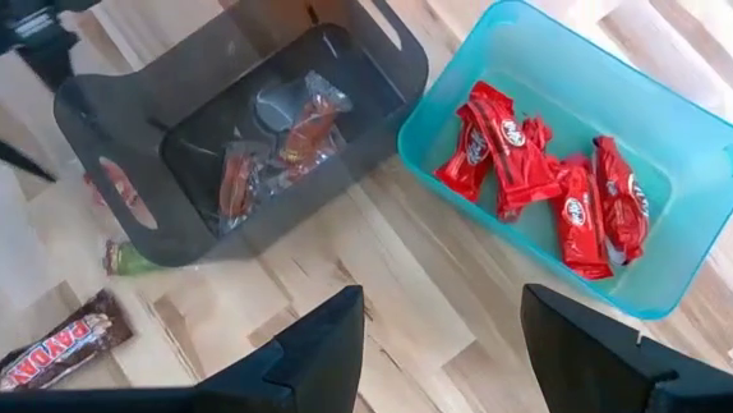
the red wrapper seen at (626, 212) distance from the brown PayDay bar seen at (92, 331) ... 38.0 centimeters
max dimension of the red wrapper seen at (626, 212) ... 8.7 centimeters
